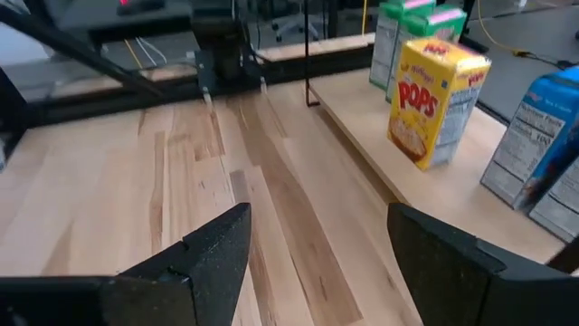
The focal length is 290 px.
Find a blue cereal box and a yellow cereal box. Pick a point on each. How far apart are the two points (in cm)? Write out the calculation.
Blue cereal box: at (537, 149), depth ≈ 24.7 cm
Yellow cereal box: at (441, 73), depth ≈ 26.6 cm
Gap in the image plane ≈ 10.1 cm
Depth gap = 26.6 - 24.7 = 1.9 cm
Distance = √(gap in the image plane² + depth gap²) = √(10.1² + 1.9²) = 10.3 cm
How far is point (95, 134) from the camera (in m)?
0.483
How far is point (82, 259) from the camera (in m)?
0.313
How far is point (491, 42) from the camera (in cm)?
288.0
